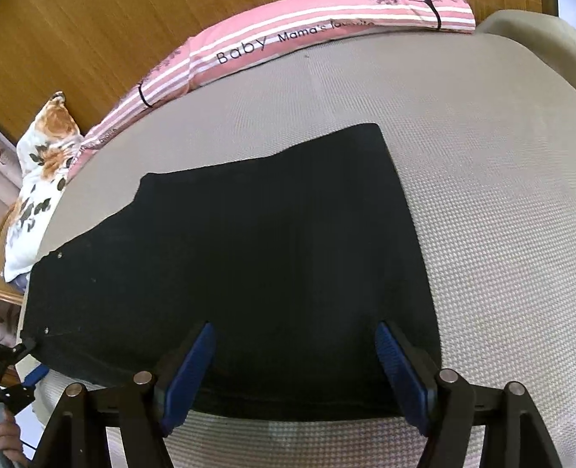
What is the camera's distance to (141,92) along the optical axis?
432 mm

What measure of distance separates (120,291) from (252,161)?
17.5 centimetres

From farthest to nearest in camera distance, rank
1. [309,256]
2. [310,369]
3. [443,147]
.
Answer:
[443,147] → [309,256] → [310,369]

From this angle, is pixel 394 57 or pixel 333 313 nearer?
pixel 333 313

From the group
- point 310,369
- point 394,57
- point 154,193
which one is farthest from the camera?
point 394,57

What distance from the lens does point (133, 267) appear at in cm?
21.6

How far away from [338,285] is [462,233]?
91 millimetres

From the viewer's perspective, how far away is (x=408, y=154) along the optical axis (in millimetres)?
192

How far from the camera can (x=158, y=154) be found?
1.142 feet

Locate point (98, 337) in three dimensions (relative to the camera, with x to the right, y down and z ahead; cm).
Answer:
(-18.5, 9.5, 19.0)

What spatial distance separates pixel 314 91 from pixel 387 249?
23.3 cm

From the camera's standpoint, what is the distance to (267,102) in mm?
307

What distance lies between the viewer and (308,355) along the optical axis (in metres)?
0.13

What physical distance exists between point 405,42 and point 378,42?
0.04 metres

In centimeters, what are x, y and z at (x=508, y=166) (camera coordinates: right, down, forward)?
(18.0, -6.0, 15.3)

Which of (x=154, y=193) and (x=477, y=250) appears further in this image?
(x=154, y=193)

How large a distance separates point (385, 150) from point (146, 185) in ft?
0.83

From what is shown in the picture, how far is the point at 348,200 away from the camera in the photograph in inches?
6.75

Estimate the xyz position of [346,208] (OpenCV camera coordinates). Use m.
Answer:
(0.038, -0.017, 0.169)

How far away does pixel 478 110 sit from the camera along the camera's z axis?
0.19 meters

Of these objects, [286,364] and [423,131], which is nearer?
[286,364]

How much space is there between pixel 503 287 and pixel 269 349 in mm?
150

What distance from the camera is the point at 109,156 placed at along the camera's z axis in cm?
46.3
